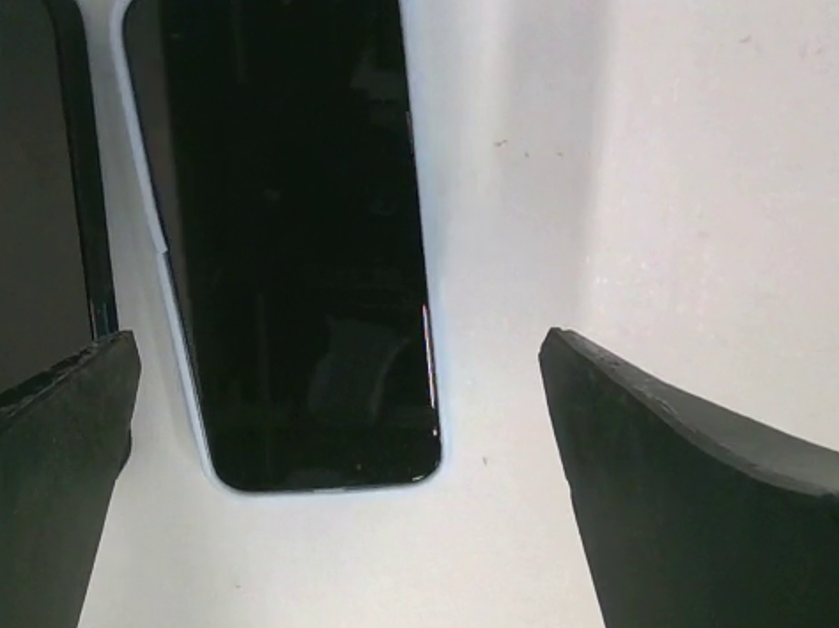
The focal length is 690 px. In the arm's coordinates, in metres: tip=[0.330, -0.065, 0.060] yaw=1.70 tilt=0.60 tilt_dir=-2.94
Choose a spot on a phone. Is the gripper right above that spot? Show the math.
Phone: pixel (289, 218)
Going straight down, the gripper lands at: (348, 277)
Gap right in the image ≈ -0.016 m
Gap up in the image ≈ 0.017 m
Image right, in the arm's axes = (cos(yaw), sin(yaw)) = (cos(1.70), sin(1.70)) = (-0.129, 0.992)
Image up, in the arm's axes = (-sin(yaw), cos(yaw)) = (-0.992, -0.129)
Move = gap right × image right + gap up × image up = -0.016 × (-0.129, 0.992) + 0.017 × (-0.992, -0.129) = (-0.015, -0.018) m
Goal = tip + move = (0.330, -0.065) + (-0.015, -0.018) = (0.315, -0.083) m
Distance to move = √((-0.015)² + (-0.018)²) = 0.023 m
Lined up (within 0.02 m)? 0.023 ≥ 0.02, so no
